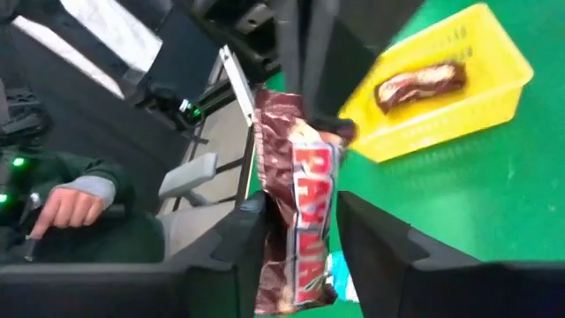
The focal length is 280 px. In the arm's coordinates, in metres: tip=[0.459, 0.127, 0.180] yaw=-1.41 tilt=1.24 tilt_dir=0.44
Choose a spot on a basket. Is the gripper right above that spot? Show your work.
Basket: pixel (468, 39)
Going straight down, the gripper lands at: (309, 206)
Error right in the image: about 0.124 m
Error up in the image: about 0.221 m
Image right, in the arm's axes = (cos(yaw), sin(yaw)) = (cos(-1.41), sin(-1.41)) = (0.160, -0.987)
Image up, in the arm's axes = (-sin(yaw), cos(yaw)) = (0.987, 0.160)
Move = error right * image right + error up * image up = 0.124 * (0.160, -0.987) + 0.221 * (0.987, 0.160) = (0.238, -0.087) m
New position = tip + move = (0.459, 0.127) + (0.238, -0.087) = (0.697, 0.040) m
Distance to move = sqrt(0.238^2 + (-0.087)^2) = 0.253 m
Lined up (within 0.02 m)? 0.253 >= 0.02, so no
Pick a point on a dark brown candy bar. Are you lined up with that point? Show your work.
Dark brown candy bar: pixel (440, 79)
Going straight down, the gripper lands at: (309, 206)
Error right in the image: about 0.084 m
Error up in the image: about 0.194 m
Image right, in the arm's axes = (cos(yaw), sin(yaw)) = (cos(-1.41), sin(-1.41)) = (0.160, -0.987)
Image up, in the arm's axes = (-sin(yaw), cos(yaw)) = (0.987, 0.160)
Move = error right * image right + error up * image up = 0.084 * (0.160, -0.987) + 0.194 * (0.987, 0.160) = (0.205, -0.052) m
New position = tip + move = (0.459, 0.127) + (0.205, -0.052) = (0.664, 0.075) m
Distance to move = sqrt(0.205^2 + (-0.052)^2) = 0.211 m
Lined up (within 0.02 m)? 0.211 >= 0.02, so no
